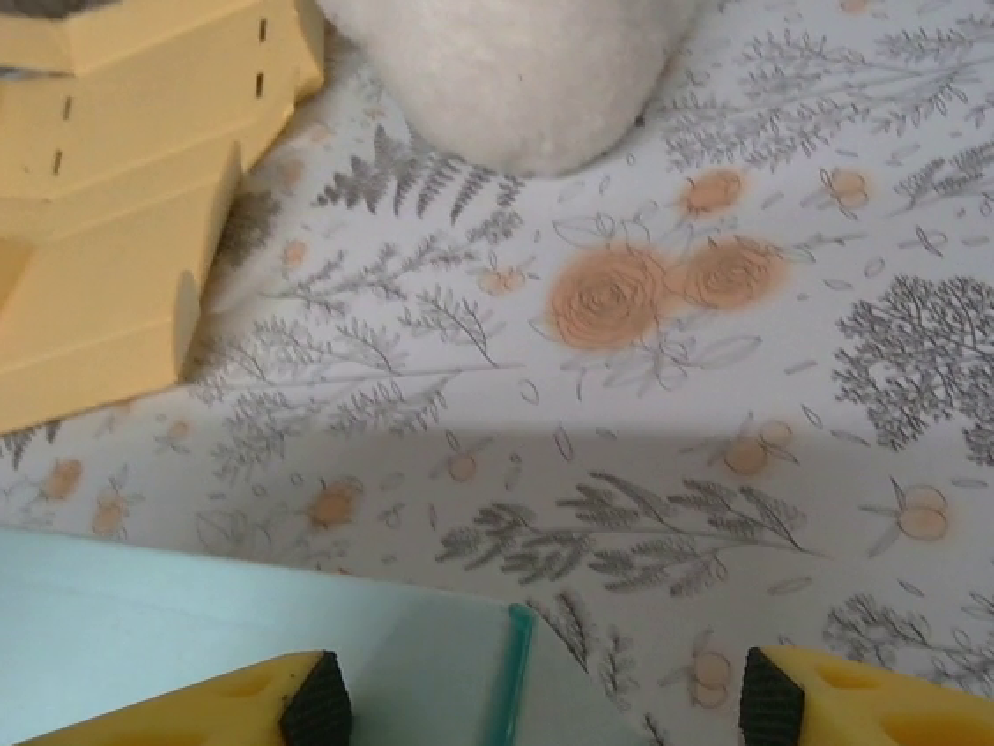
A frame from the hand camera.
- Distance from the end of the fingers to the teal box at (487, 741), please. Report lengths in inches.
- Close to 0.4 inches.
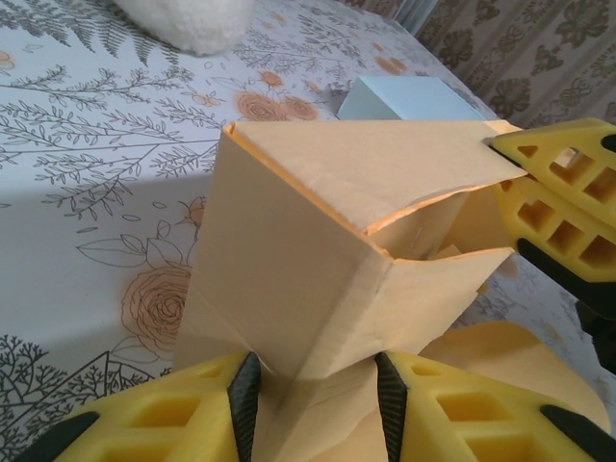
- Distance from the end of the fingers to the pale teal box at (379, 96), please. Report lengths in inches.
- Close to 9.9 inches.
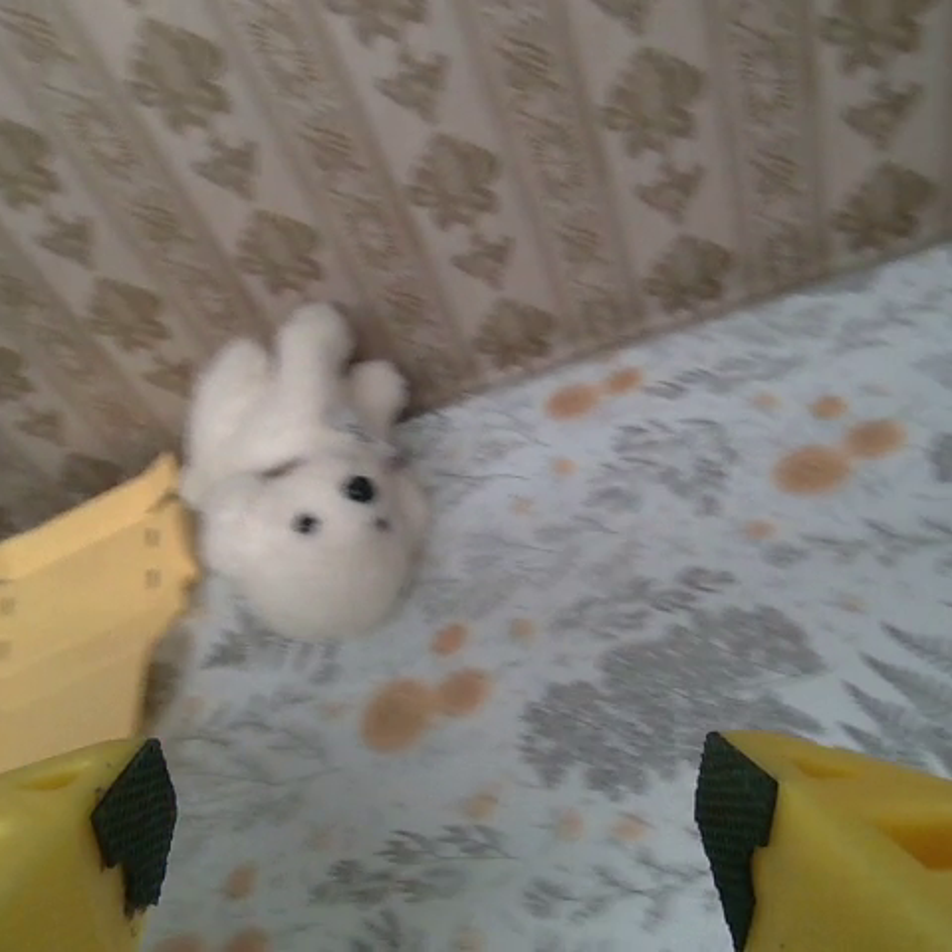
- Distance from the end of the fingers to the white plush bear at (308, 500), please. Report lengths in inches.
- Close to 14.8 inches.
